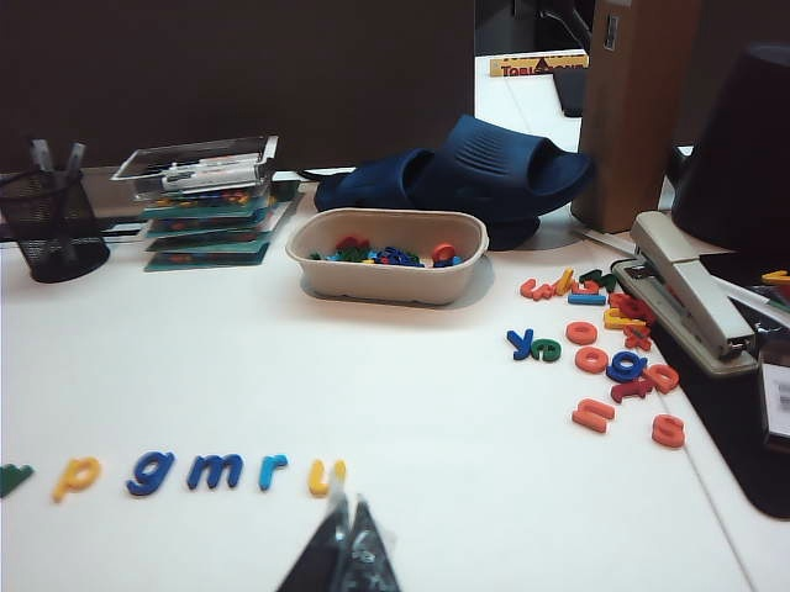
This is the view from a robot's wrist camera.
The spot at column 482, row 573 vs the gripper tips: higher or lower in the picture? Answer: Lower.
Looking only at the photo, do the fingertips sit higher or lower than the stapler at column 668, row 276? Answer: Lower.
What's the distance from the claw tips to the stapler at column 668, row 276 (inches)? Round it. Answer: 17 inches.
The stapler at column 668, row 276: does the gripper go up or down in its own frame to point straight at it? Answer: Down.
